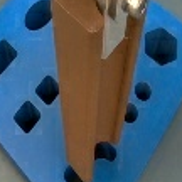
1. What's the range from the camera to the surface at (71, 5)?
It's roughly 12.3 cm from the lens.
2. How far apart are the board at (16, 81) and the surface at (34, 152) in real space, point to point?
6.8 cm
3. How far apart are the surface at (165, 181) and the bar at (91, 85) in real space, point to point?
I get 20.0 cm.
